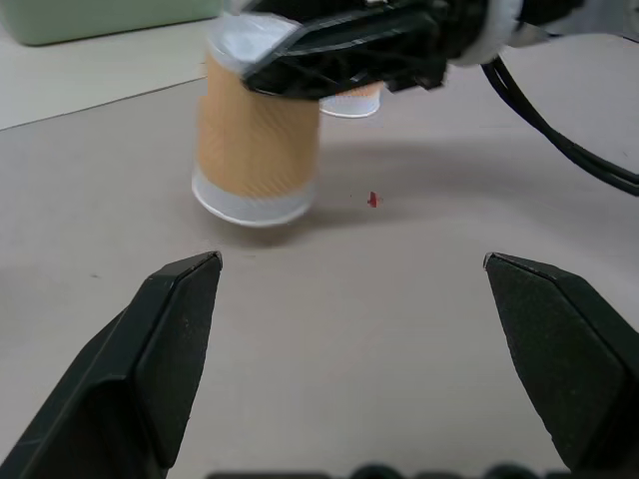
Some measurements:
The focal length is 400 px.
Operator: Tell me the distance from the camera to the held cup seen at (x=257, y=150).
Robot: ~18.5 cm
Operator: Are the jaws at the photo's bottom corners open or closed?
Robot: Open, spread wide apart.
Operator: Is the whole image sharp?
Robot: No, parts of it look blurry, including the top of the brown and white cup.
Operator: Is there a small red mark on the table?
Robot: Yes, there is a small red mark on the tabletop.
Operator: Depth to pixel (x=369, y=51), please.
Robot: ~14.4 cm
